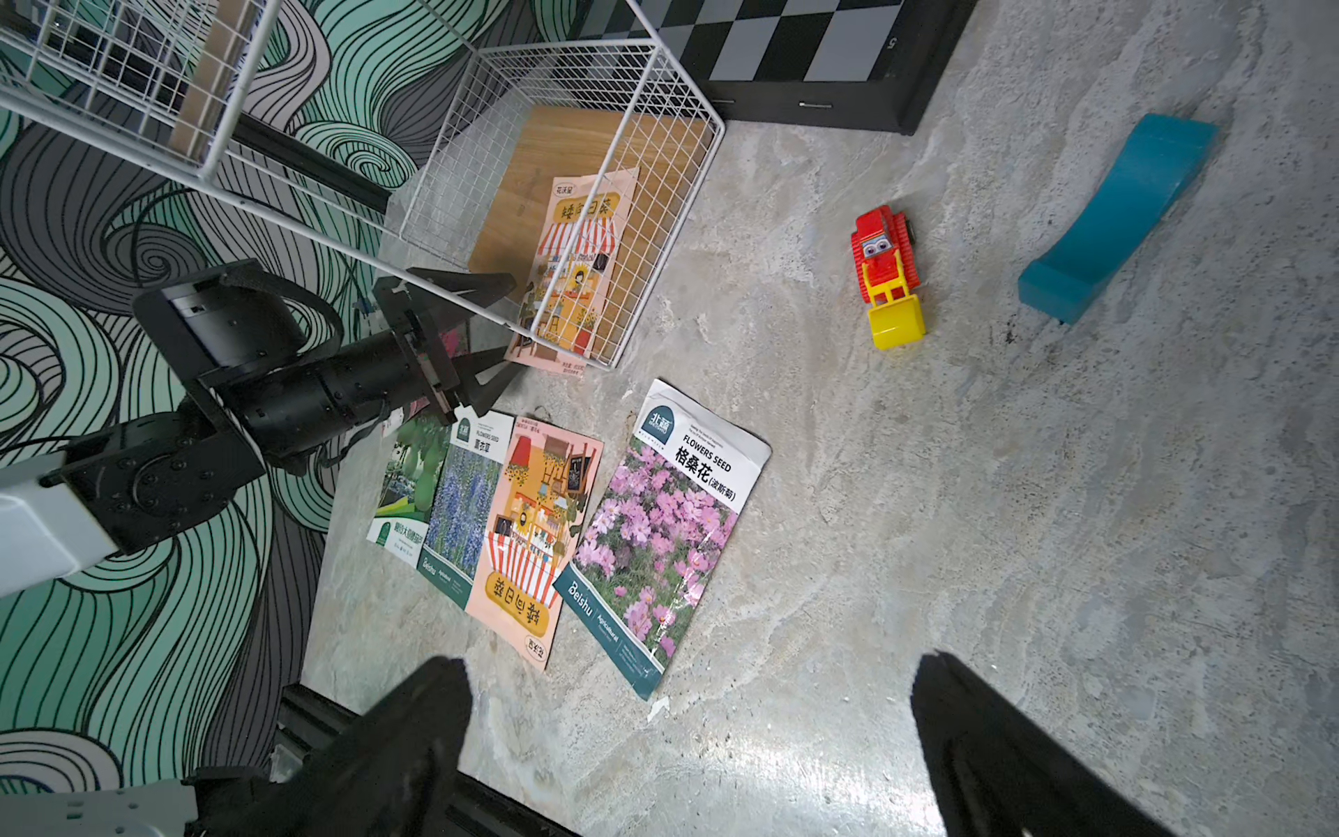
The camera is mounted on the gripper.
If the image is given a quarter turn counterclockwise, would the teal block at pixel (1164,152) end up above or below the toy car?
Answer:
above
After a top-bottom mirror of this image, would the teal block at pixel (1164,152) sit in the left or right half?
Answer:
right
